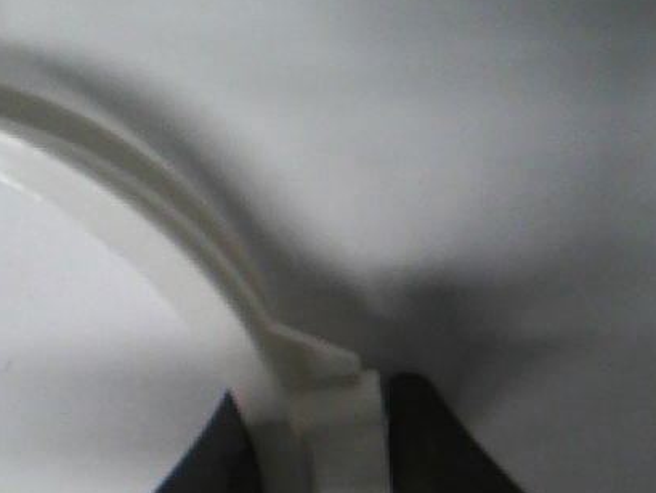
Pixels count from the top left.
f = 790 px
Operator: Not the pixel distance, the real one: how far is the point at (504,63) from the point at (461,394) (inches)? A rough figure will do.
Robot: It comes to 2 in.
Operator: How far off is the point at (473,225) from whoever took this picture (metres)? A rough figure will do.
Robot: Somewhere near 0.11 m.
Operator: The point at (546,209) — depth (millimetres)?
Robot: It's 110 mm away.
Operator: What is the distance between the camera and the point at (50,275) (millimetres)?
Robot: It's roughly 120 mm from the lens.
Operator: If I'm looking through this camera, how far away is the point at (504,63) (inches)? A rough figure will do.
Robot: 4 in.
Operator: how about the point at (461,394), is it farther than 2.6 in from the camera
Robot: yes
